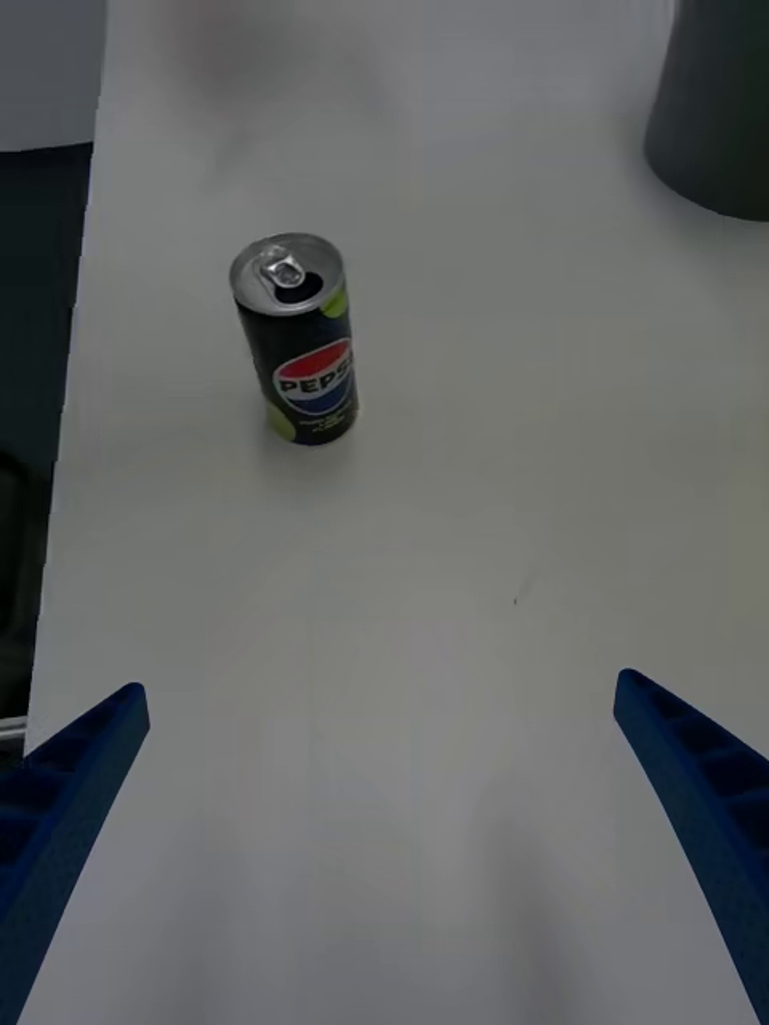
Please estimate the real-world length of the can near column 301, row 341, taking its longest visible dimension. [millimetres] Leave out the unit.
109
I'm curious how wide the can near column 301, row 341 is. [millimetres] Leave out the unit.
47
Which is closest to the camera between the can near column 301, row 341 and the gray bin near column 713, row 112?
can
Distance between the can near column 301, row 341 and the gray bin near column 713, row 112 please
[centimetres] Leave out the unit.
33.9
